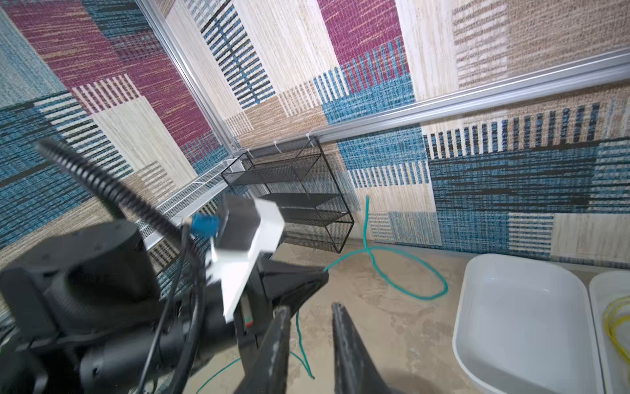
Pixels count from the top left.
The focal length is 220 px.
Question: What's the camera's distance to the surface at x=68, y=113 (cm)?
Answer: 52.6 centimeters

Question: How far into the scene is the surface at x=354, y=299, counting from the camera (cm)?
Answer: 59.7 centimeters

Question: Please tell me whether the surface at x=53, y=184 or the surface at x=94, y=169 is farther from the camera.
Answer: the surface at x=53, y=184

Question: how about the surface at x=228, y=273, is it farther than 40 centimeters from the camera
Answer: no

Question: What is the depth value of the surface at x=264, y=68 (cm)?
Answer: 57.7 centimeters

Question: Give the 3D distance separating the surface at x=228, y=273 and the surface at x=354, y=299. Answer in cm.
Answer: 50.0 centimeters

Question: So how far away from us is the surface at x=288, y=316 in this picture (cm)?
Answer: 8.9 centimeters

